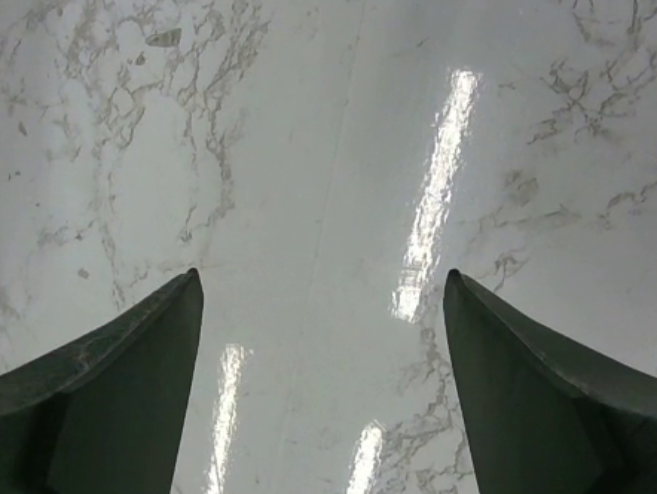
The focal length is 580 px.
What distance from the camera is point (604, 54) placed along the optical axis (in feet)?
0.623

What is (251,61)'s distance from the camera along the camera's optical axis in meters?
0.267

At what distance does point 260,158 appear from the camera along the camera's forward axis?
0.278m

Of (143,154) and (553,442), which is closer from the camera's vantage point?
(553,442)

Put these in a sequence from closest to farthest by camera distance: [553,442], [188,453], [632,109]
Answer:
1. [553,442]
2. [632,109]
3. [188,453]

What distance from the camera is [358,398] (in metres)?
0.280

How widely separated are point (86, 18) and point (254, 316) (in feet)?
0.635

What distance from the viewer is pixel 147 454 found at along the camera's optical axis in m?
0.108

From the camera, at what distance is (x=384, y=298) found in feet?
0.851

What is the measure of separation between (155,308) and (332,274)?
15.7 cm

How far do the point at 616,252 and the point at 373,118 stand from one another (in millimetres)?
106

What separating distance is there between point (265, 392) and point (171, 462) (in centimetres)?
19.0

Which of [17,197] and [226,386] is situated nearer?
[226,386]

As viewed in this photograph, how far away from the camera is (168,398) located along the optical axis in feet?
0.396

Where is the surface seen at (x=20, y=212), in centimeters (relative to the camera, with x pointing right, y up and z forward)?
(-21.5, 2.5, 40.3)

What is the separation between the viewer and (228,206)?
0.972 ft

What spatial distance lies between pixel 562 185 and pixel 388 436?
14.2 centimetres

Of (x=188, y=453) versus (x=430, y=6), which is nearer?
(x=430, y=6)

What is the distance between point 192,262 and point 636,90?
22.8 centimetres

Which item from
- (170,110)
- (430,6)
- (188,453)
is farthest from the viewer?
(188,453)

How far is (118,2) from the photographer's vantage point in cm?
30.4

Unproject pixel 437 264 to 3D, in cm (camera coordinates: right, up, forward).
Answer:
(4.5, -0.7, 24.1)

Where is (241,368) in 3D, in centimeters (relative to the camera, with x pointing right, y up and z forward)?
(-4.7, -6.5, 31.9)
